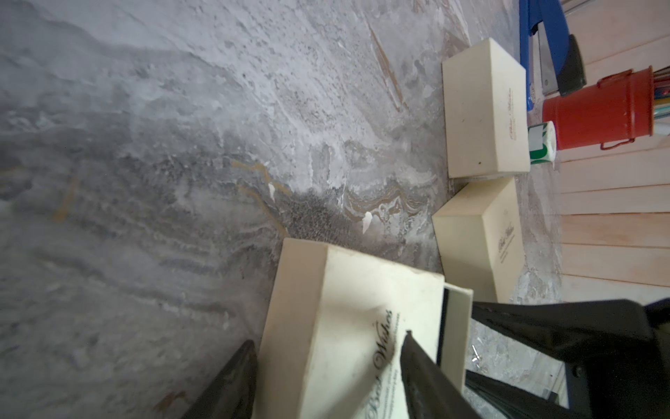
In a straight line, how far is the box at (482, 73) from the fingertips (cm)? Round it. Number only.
20
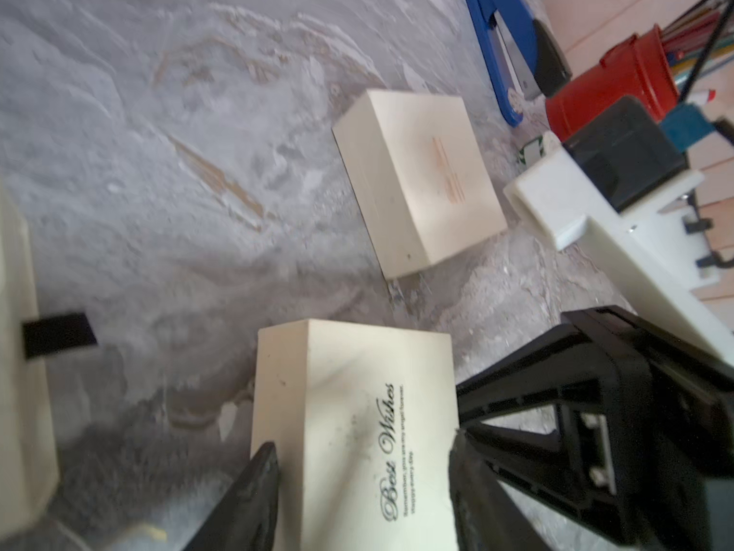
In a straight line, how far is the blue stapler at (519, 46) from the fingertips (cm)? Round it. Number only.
37
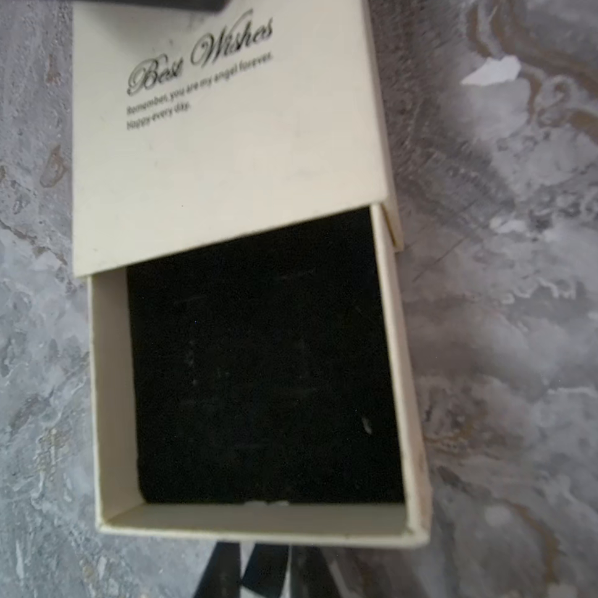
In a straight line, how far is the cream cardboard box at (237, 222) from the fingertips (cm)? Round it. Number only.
7
